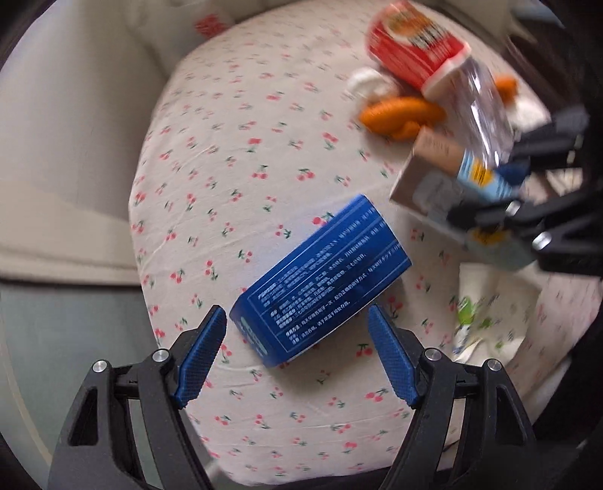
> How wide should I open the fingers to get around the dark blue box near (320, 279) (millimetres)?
Roughly 56 mm.
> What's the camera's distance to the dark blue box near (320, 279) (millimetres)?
That's 142 mm.
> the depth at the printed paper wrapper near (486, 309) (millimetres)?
About 122 mm.
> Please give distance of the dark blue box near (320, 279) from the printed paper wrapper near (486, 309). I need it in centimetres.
The distance is about 12.7 cm.
